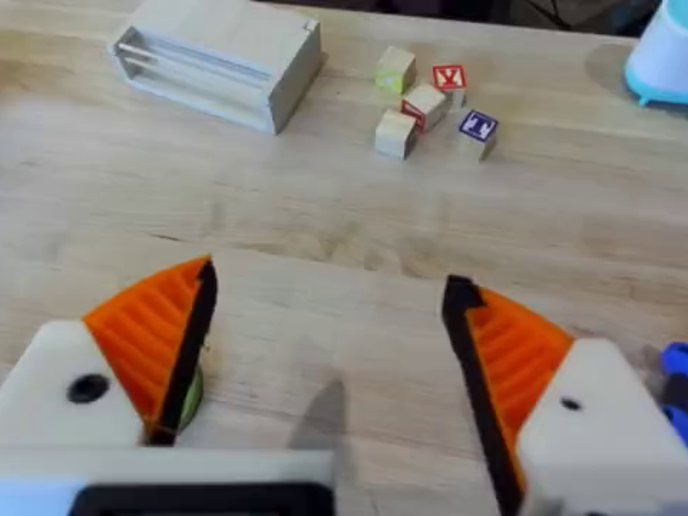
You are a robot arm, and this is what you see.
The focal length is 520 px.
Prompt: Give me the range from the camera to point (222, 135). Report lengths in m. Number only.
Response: 0.523

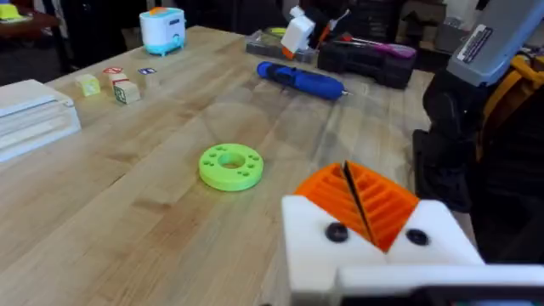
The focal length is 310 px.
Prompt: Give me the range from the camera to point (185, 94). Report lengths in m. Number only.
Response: 0.620

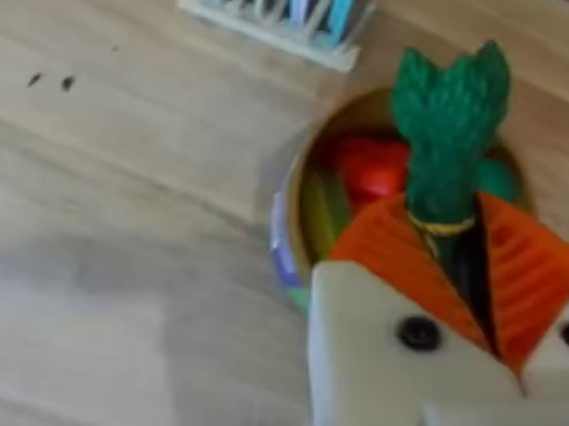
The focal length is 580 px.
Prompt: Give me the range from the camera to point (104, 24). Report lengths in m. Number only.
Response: 0.380

